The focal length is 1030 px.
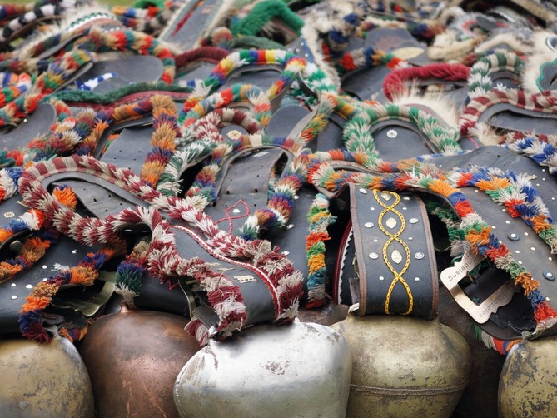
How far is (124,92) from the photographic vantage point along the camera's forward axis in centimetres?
330

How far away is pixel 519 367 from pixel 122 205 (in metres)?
1.00

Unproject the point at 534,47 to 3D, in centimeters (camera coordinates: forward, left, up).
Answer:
(384, -93, 59)

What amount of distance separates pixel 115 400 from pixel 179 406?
0.70ft

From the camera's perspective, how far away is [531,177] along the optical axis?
106 inches

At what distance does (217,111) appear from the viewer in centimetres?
301

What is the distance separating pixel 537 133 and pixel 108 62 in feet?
4.84

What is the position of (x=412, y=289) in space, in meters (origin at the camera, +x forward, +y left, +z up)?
(2.32, -0.30, -0.18)

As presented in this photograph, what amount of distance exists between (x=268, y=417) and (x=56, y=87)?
1.71 m

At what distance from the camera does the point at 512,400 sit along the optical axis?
7.67ft

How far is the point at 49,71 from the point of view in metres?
3.49

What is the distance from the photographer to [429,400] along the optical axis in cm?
230

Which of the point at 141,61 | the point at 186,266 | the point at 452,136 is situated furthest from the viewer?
the point at 141,61

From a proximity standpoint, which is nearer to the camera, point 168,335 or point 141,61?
point 168,335

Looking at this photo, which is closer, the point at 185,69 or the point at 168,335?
the point at 168,335

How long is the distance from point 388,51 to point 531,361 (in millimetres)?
2063

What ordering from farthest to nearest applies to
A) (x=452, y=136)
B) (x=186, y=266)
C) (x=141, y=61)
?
1. (x=141, y=61)
2. (x=452, y=136)
3. (x=186, y=266)

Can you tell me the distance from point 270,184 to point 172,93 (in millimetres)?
765

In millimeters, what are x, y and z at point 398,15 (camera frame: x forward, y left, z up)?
(4509, -514, 834)

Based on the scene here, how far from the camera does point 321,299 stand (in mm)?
2467

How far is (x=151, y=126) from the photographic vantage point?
9.79 feet

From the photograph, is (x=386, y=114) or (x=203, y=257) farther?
(x=386, y=114)

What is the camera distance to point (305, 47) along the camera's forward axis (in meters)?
3.90
